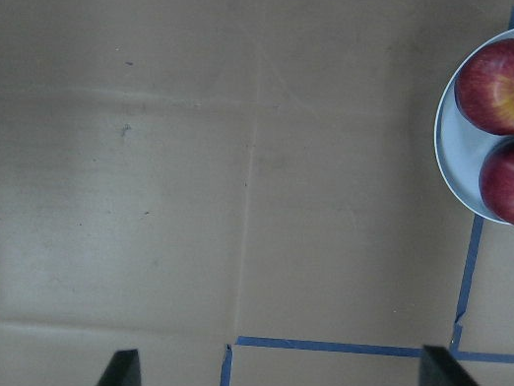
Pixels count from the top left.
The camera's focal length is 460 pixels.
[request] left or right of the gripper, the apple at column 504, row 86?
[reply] My answer: right.
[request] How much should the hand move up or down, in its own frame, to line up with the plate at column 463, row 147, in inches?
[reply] The gripper should go 2.9 in up.
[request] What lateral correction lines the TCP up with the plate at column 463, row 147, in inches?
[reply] It comes to 7.7 in right.
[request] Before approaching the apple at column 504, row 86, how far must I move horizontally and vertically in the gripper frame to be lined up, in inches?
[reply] Go 7.6 in right and 4.8 in up.
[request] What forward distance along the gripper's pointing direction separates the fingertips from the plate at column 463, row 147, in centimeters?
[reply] About 28.7 cm.
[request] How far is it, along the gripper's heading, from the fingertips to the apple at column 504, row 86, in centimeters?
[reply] The apple at column 504, row 86: 21.6 cm.
